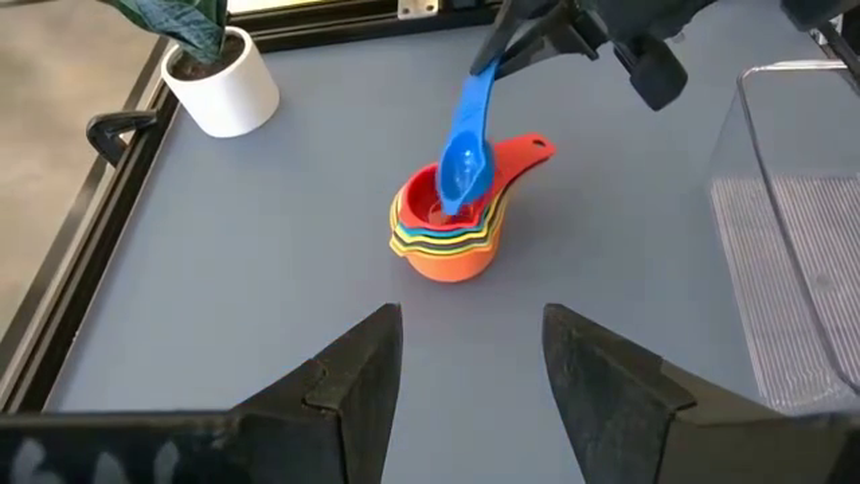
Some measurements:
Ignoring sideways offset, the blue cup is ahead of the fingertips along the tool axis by 20.7 centimeters.
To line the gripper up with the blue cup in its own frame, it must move 0.8 centimeters up.
